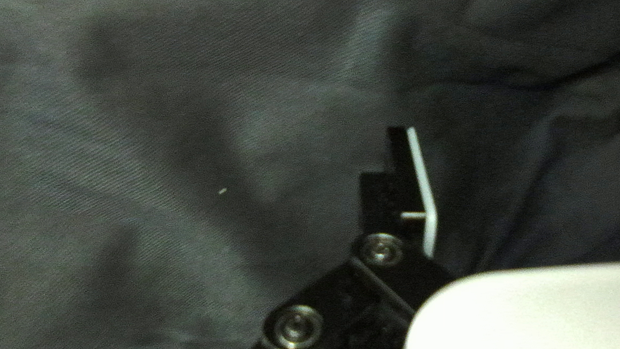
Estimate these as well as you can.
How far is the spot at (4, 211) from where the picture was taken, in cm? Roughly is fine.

16 centimeters

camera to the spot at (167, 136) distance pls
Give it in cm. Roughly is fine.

16 centimeters

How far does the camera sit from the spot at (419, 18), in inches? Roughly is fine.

7 inches

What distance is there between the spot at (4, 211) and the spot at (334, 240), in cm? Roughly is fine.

10 centimeters

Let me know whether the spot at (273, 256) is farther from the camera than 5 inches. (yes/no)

yes

